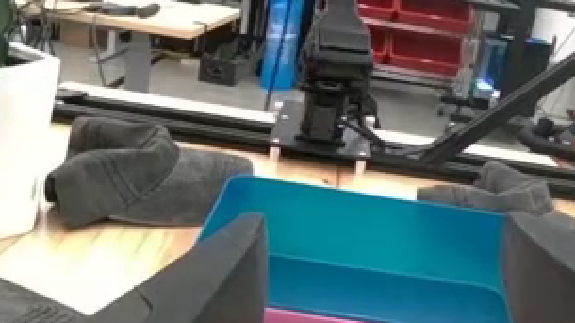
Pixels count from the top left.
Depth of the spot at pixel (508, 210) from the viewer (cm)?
Looks like 63.8 cm.

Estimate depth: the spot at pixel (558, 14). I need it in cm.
Maybe 342.6 cm.

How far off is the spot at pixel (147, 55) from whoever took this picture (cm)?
The depth is 275.4 cm.

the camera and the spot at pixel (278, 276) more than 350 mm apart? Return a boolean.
true

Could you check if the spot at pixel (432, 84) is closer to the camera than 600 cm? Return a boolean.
true

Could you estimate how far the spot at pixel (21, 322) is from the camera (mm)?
The depth is 383 mm.

